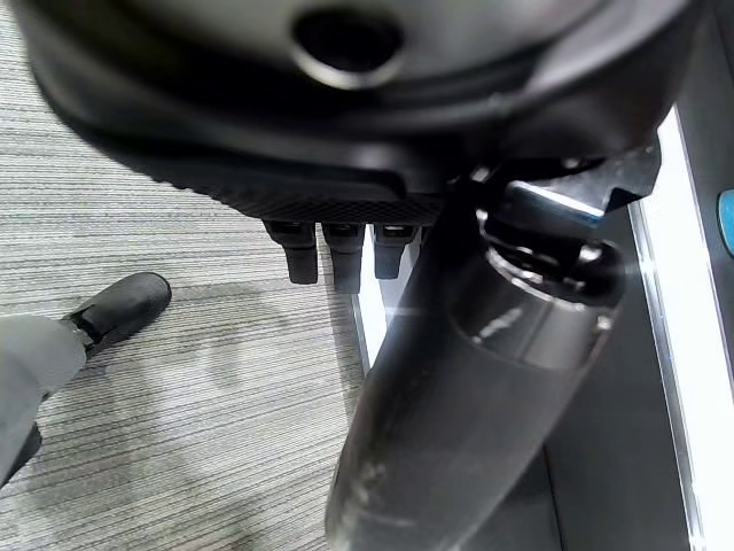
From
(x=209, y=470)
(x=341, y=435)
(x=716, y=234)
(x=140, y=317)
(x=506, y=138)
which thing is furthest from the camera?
(x=341, y=435)

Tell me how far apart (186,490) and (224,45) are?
2.149 ft

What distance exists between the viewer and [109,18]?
4.1 centimetres

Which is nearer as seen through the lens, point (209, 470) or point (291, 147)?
point (291, 147)

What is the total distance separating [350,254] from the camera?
159 millimetres

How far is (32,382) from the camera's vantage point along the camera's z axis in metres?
0.255

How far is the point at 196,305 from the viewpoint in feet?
1.840

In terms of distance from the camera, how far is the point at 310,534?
612 mm

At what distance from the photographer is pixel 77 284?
1.617ft

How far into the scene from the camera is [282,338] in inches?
24.46

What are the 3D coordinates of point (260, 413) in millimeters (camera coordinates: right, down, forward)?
(-210, 210, 592)

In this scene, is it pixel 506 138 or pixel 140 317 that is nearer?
pixel 506 138

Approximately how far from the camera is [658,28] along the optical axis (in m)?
0.042

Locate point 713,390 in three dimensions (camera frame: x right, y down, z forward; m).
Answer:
(0.223, 0.068, 0.236)

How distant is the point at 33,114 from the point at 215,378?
46.0 centimetres

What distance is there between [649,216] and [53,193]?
702 millimetres

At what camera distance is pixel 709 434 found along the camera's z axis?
23.5 cm

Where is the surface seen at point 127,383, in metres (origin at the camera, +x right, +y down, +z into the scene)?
(-0.375, 0.137, 0.510)

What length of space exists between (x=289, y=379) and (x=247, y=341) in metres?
0.100

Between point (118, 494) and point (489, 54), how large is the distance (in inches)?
26.57

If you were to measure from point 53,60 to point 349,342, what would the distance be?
0.656 metres

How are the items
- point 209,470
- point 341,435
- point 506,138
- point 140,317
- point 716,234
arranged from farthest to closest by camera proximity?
point 341,435
point 209,470
point 140,317
point 716,234
point 506,138
